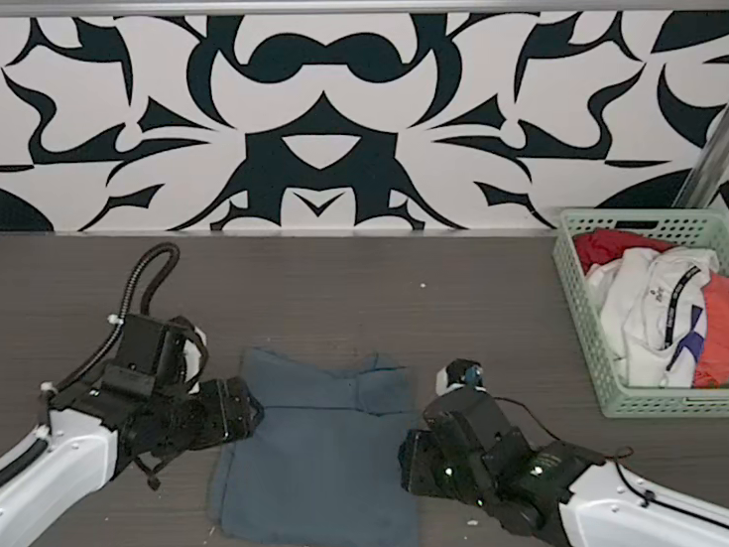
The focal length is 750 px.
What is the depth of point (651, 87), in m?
1.08
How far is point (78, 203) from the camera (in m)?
1.24
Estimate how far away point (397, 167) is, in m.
1.19
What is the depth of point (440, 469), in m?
0.77
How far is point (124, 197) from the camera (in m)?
1.21
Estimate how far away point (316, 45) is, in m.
1.03
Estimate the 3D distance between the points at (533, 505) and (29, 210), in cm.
93.9
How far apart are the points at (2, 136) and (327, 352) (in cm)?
58.5
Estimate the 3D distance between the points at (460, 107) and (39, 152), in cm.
64.0
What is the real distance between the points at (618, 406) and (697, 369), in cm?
11.9
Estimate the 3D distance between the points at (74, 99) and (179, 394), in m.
0.55
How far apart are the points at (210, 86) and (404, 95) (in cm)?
27.9
